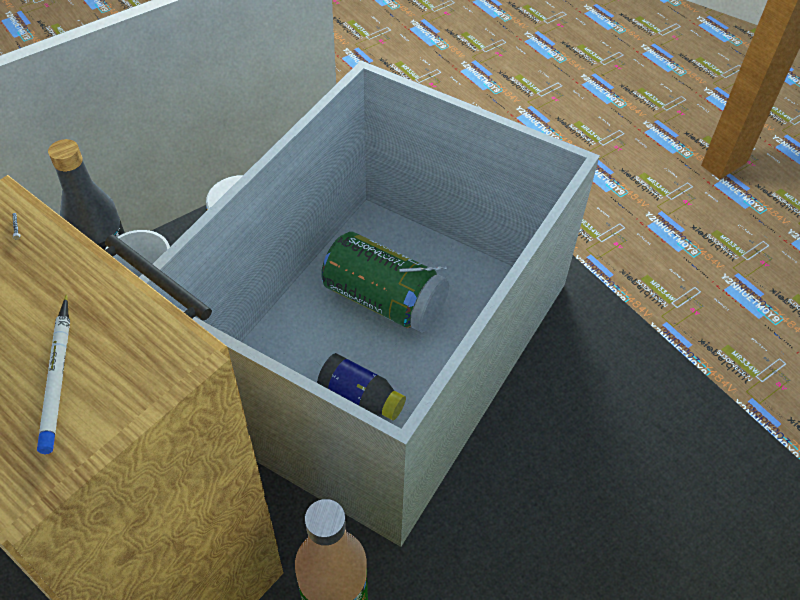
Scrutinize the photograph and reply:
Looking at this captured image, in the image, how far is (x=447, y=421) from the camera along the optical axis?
0.809 meters

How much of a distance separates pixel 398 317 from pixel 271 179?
0.709ft

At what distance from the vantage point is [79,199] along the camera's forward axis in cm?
92.3

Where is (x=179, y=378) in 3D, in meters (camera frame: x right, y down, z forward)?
(-0.139, 0.049, 0.542)

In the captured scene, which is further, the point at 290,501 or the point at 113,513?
the point at 290,501

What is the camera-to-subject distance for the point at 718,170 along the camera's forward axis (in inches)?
90.49

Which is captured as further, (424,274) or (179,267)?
(424,274)

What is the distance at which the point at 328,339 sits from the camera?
102.5 cm

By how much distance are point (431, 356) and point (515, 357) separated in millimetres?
98

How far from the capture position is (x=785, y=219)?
2.231 meters

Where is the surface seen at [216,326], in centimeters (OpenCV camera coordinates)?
(-20.2, 2.9, 95.0)

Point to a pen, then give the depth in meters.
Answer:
[54,381], 0.529 meters

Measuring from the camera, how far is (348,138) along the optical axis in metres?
1.038

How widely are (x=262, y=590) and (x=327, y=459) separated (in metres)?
0.147

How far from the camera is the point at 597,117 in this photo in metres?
2.461

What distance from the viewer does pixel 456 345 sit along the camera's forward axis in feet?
3.358

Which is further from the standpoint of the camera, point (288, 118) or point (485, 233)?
point (288, 118)

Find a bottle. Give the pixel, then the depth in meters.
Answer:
[361, 386], 0.938 meters

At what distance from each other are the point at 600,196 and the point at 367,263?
4.619ft
